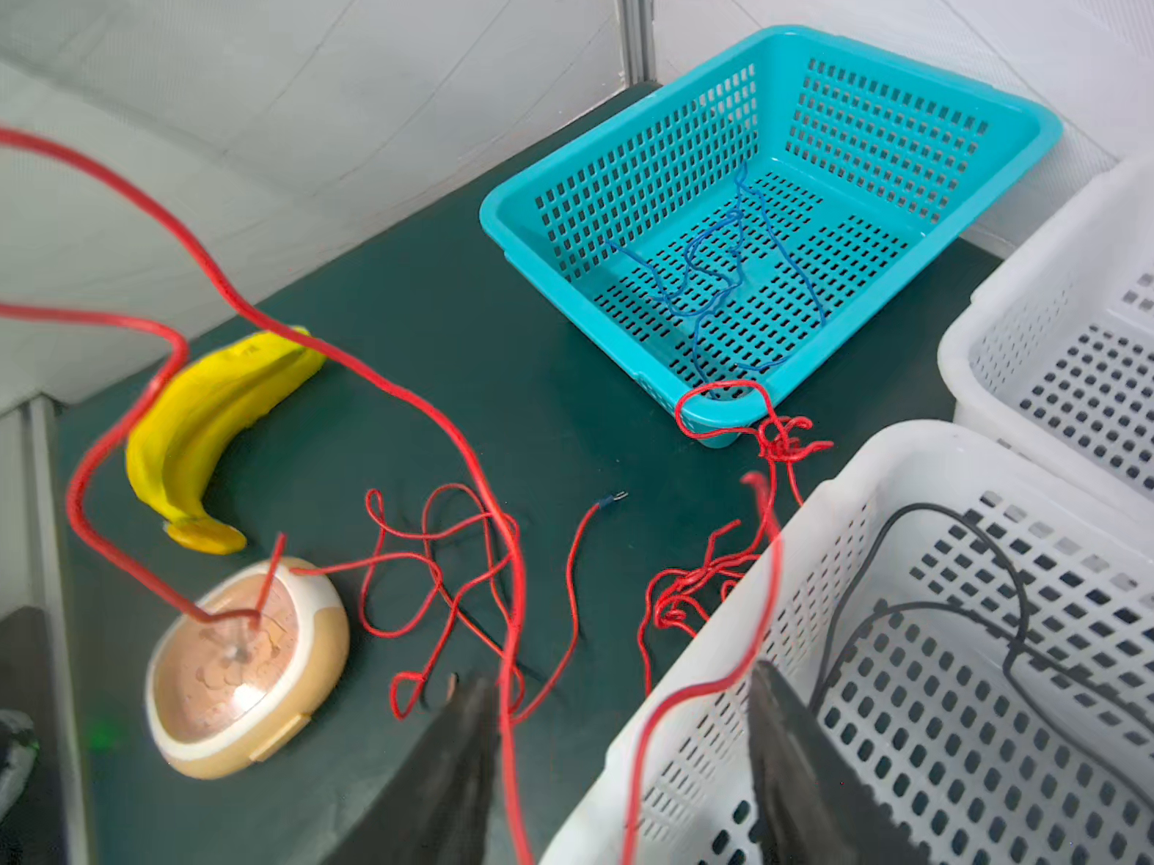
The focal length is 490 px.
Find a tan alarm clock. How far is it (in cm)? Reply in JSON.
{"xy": [238, 686], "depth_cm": 28.1}
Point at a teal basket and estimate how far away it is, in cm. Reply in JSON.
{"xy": [874, 148], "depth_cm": 44.4}
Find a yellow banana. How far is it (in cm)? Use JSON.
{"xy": [233, 386], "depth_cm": 37.9}
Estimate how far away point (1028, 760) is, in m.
0.243
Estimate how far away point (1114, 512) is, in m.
0.204
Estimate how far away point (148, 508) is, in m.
0.387
